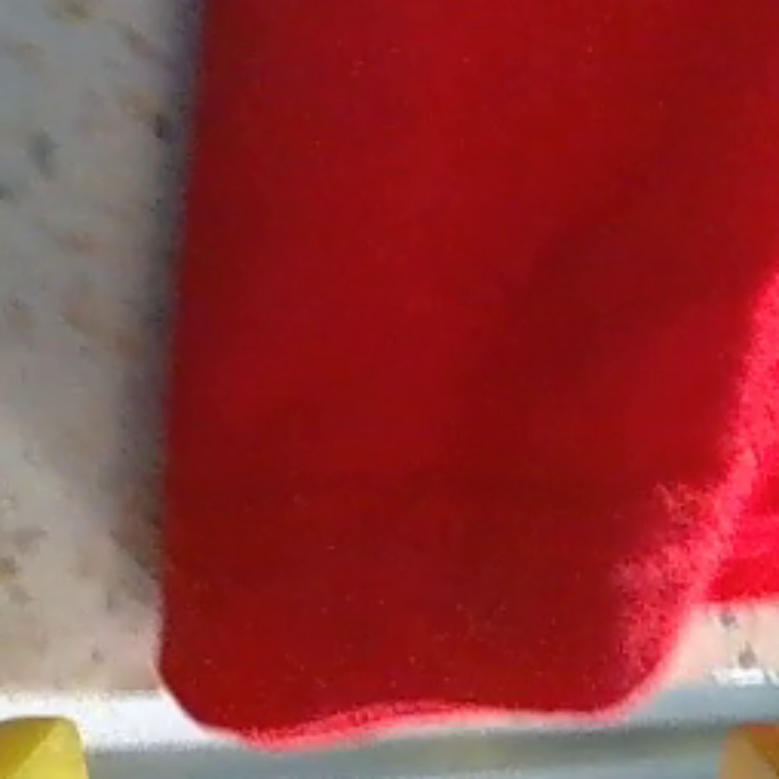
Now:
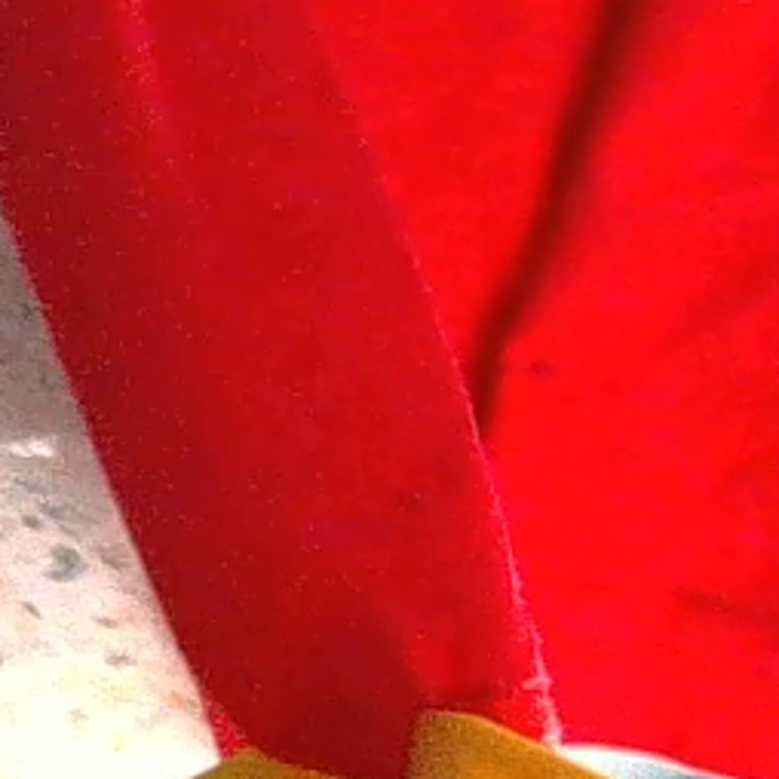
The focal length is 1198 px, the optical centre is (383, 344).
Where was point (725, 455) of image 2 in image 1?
out of view
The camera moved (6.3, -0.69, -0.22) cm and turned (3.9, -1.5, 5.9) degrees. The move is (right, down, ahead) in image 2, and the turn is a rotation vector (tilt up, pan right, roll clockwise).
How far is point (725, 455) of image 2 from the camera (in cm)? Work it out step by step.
In image 1: out of view, so can't triangulate
Depth by eye ≈ 14.2 cm
